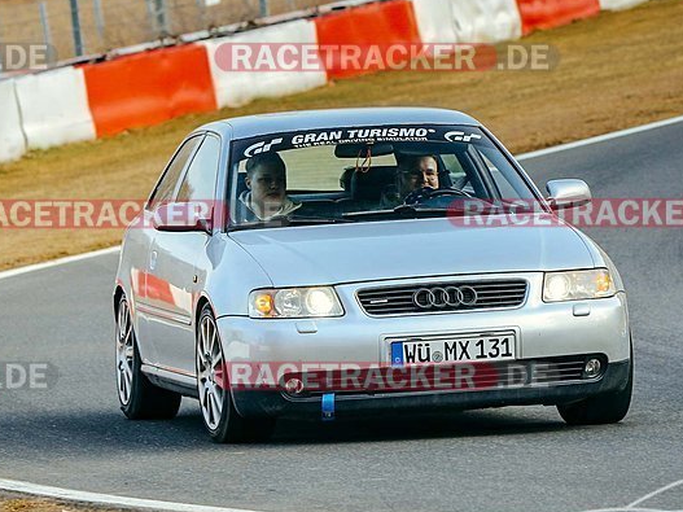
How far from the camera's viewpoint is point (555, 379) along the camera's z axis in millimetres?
17040

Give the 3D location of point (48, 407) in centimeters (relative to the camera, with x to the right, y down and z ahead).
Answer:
(-157, 81, 2130)

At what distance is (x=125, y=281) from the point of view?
2148 cm

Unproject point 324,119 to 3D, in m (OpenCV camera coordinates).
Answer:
(-0.08, -0.67, 19.73)

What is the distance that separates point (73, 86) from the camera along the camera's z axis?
157 ft

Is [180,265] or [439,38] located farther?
[439,38]

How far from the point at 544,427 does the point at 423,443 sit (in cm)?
115

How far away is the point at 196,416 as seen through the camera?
2117 centimetres

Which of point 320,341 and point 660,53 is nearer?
point 320,341

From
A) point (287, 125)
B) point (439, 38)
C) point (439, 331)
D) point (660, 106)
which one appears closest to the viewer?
point (439, 331)

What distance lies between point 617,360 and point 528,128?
27254 mm

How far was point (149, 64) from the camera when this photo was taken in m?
49.3

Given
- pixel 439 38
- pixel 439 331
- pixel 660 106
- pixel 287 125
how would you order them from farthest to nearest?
pixel 439 38, pixel 660 106, pixel 287 125, pixel 439 331

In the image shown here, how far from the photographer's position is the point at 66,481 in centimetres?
1637

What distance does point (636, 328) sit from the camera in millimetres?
24282

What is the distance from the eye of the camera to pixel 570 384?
1712cm

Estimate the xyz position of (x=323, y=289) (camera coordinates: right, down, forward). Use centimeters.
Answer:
(-8, 14, 1683)

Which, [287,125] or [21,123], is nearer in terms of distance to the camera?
[287,125]

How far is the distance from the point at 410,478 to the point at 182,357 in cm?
400

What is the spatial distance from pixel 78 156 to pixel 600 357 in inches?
1198

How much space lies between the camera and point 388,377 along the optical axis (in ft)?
54.5

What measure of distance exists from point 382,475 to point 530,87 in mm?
35546

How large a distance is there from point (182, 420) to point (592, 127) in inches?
900
